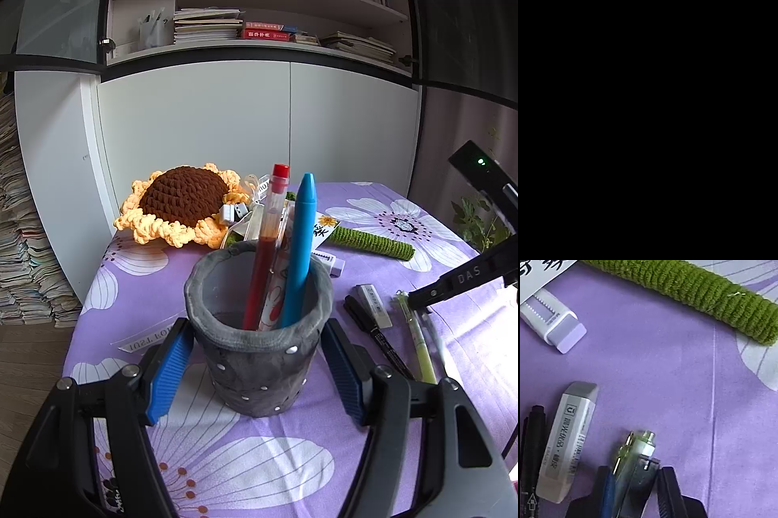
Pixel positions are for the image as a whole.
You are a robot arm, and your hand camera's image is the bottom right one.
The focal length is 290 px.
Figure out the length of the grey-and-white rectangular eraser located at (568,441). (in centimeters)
6.6
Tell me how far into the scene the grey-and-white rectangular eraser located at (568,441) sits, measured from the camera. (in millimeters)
139
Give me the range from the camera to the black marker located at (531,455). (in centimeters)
14.4
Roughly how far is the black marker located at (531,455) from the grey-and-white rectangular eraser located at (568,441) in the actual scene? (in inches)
1.0
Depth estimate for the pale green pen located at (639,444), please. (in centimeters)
13.1
